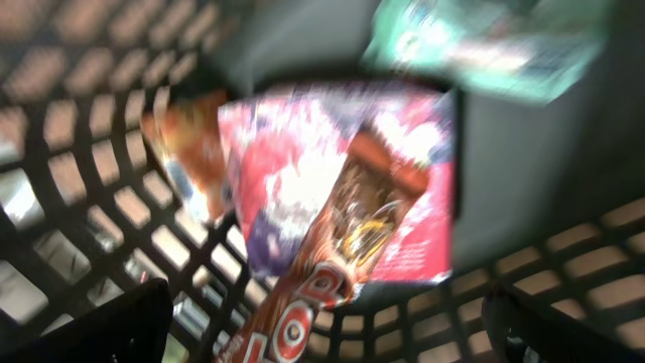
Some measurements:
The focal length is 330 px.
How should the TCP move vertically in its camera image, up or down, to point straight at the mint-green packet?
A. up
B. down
A
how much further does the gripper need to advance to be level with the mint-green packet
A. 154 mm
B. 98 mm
B
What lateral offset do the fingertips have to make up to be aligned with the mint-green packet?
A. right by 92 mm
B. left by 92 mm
A
